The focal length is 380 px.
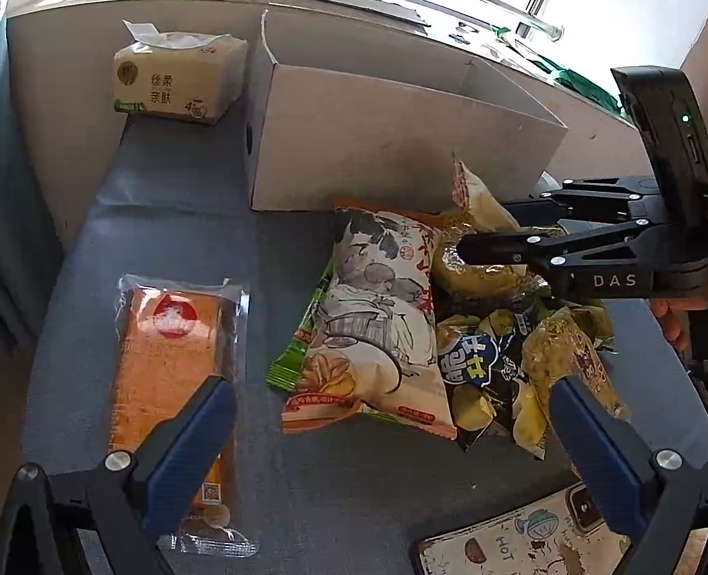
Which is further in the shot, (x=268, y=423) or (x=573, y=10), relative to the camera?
(x=573, y=10)

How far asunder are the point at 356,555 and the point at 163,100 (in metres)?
0.418

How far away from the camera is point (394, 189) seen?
1.022 feet

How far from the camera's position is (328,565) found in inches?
5.70

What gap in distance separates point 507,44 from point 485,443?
88.3 cm

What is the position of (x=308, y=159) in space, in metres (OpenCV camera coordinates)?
(-0.034, -0.093, 0.265)

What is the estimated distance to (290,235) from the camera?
28.2 cm

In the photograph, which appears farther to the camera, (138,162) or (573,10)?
(573,10)

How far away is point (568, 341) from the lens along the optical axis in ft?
0.624

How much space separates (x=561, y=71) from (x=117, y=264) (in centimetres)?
76.2

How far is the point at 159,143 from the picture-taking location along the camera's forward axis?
1.041 ft

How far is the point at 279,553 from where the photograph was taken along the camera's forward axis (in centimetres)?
14.4

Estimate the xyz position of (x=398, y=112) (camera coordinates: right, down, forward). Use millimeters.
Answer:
(30, -125, 251)

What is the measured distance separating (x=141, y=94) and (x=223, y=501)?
383 mm

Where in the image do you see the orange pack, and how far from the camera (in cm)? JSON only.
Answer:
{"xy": [174, 385], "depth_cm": 17.3}

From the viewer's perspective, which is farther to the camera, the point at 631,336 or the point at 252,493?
the point at 631,336

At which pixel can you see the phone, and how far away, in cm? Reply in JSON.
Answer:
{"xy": [526, 569], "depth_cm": 14.6}

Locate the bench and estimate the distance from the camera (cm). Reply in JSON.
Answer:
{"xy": [167, 211], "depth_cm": 26.4}

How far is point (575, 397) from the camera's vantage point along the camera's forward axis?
8.9cm

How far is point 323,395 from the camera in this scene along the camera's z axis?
161 millimetres
